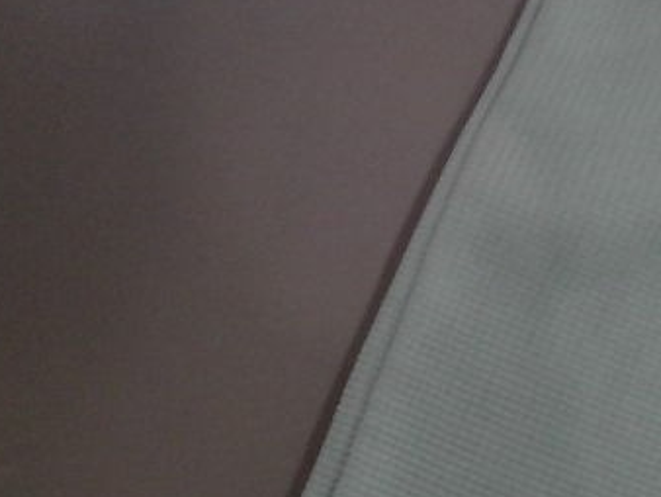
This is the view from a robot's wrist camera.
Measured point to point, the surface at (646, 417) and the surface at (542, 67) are 8.4 cm apart.
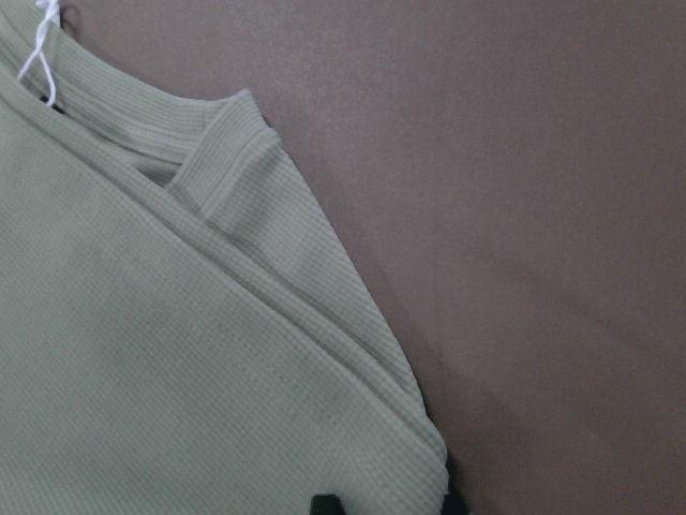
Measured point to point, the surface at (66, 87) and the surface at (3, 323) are 9.8 cm apart.
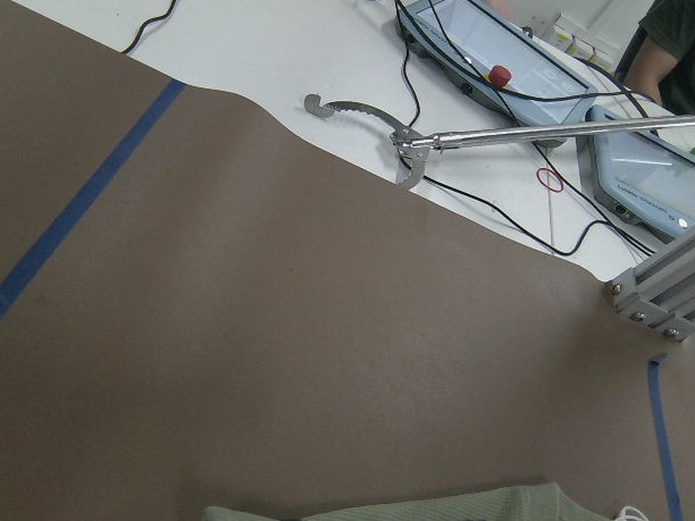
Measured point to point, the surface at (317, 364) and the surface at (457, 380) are 8.9 cm apart.
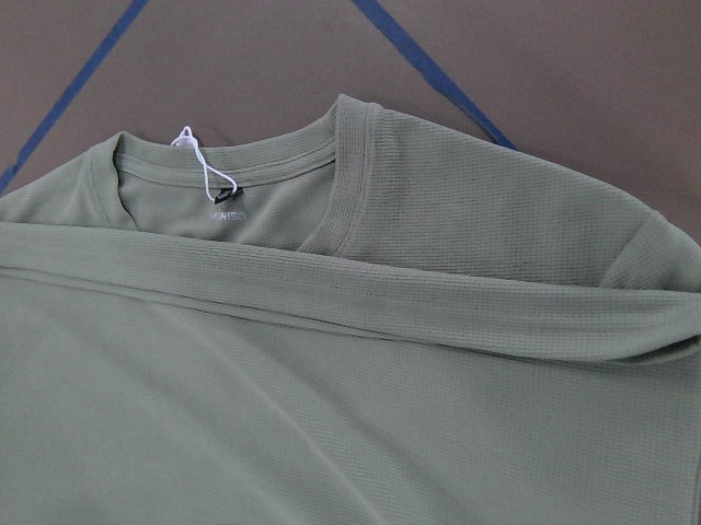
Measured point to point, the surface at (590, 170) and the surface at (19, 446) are 43.6 cm apart.
